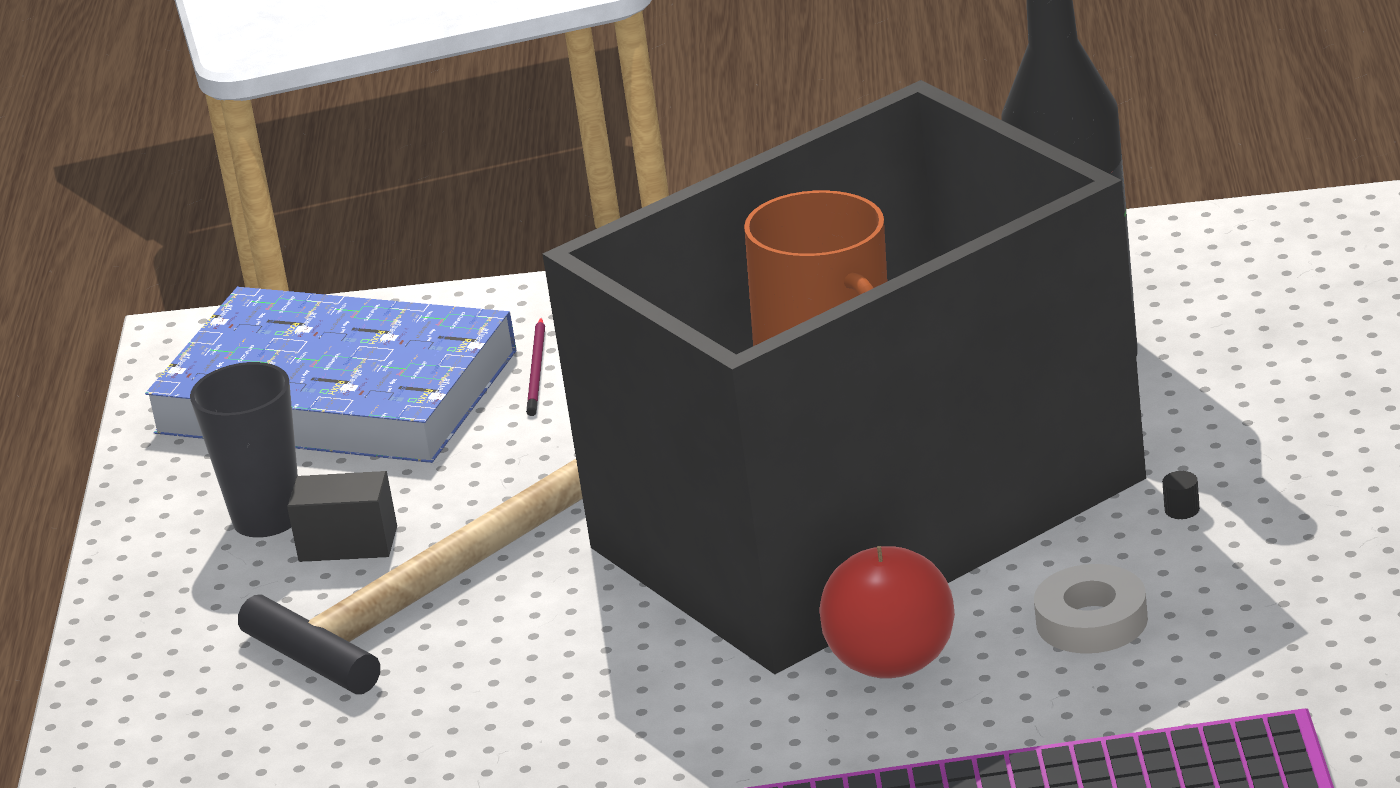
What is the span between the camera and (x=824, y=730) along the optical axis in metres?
2.582

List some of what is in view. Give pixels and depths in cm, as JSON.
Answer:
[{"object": "cap", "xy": [1181, 495], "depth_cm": 271.8}]

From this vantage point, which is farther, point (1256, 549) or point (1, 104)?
point (1, 104)

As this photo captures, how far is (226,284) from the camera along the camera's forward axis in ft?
15.180

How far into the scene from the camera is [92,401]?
4.451 meters

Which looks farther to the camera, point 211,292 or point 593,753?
point 211,292

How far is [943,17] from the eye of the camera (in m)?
4.954

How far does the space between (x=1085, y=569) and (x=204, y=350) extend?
2.253ft

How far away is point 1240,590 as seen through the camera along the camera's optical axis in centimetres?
265.3

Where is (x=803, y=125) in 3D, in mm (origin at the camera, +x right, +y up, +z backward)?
(115, 297, -4772)

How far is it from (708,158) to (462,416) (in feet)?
5.986

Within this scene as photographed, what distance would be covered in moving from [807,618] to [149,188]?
233.3cm

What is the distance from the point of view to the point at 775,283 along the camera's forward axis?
2661 millimetres

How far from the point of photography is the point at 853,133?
9.089 ft

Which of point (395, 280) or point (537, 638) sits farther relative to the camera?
point (395, 280)

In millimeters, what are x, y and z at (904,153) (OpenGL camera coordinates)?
(133, 156, -2803)

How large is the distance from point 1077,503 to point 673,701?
11.99 inches

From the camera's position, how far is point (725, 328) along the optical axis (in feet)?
9.078
